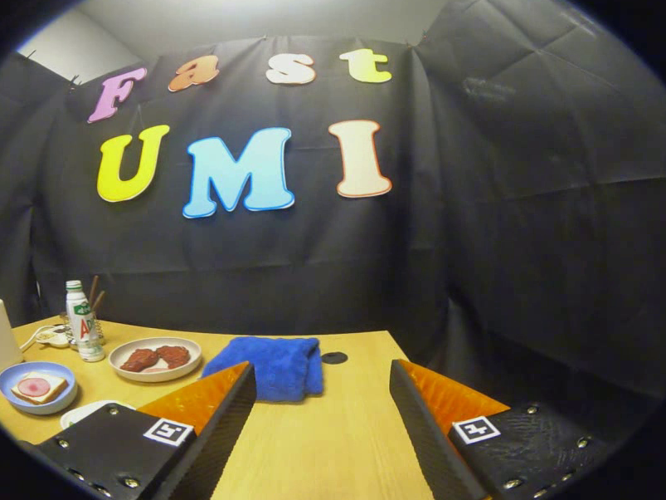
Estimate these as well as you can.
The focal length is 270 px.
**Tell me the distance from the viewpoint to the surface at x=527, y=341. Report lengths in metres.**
Maybe 0.395 m.

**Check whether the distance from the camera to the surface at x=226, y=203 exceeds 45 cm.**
yep

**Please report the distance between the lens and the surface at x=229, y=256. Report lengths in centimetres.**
I'd say 60.6 cm.

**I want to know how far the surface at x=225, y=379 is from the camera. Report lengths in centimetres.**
Somewhere near 10.7 cm.

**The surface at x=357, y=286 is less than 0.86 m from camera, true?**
yep

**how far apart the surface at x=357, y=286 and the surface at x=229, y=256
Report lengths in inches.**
My estimate is 12.4 in.

